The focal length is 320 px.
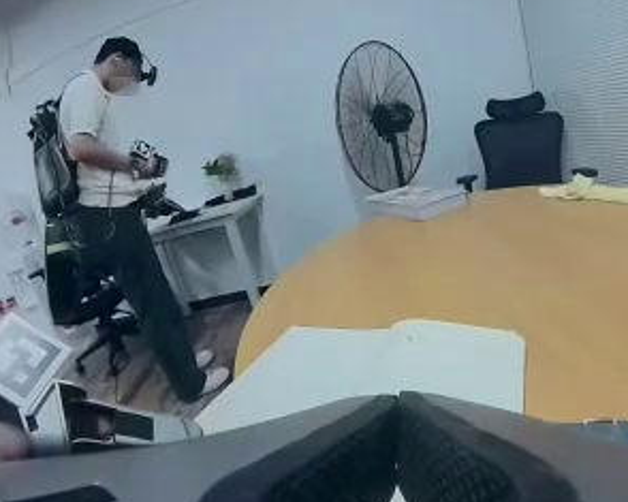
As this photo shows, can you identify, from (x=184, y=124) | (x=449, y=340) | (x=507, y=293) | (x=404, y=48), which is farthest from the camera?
(x=184, y=124)

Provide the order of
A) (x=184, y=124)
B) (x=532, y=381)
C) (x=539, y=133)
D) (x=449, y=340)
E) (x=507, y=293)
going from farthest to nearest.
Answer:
(x=184, y=124)
(x=539, y=133)
(x=507, y=293)
(x=449, y=340)
(x=532, y=381)

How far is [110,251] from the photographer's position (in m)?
1.321

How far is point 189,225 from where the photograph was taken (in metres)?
1.689

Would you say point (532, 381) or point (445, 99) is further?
point (445, 99)

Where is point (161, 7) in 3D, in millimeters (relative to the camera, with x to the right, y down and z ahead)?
(-1117, -1574, 1839)

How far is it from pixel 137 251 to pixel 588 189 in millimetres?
1611

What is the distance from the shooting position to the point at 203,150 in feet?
6.936

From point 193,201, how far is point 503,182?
197.5 centimetres

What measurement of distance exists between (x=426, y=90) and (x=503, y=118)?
1.789 feet

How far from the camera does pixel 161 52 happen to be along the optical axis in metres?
1.935

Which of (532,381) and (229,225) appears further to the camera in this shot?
(229,225)

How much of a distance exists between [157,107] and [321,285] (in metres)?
2.108

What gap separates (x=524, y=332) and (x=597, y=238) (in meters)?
0.295

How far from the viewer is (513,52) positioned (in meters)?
1.579

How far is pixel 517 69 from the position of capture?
63.08 inches

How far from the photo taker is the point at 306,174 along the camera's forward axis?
2115 mm

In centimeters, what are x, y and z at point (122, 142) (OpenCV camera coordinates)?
(-135.3, -71.9, 213.0)

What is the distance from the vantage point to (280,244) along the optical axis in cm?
229.4

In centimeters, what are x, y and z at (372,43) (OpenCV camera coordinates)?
(24.8, -103.7, 141.7)

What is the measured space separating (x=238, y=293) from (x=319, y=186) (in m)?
1.023

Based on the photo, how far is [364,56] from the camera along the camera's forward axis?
147.0cm

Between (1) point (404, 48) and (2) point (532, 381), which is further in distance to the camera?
(1) point (404, 48)
